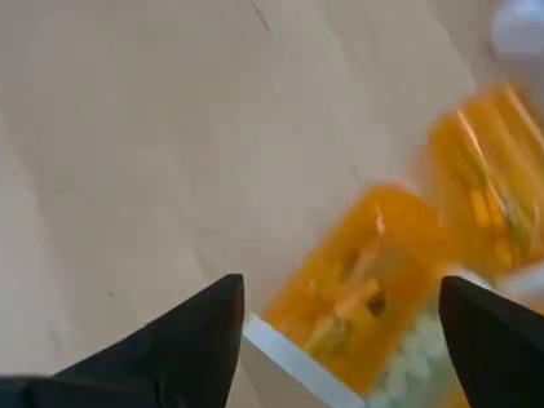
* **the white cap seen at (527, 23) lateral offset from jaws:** Right: 8 cm
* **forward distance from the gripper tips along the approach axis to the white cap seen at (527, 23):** 10 cm
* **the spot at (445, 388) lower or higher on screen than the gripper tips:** Lower
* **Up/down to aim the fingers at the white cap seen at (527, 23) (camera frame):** Up
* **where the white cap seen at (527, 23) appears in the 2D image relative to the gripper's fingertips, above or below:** Above
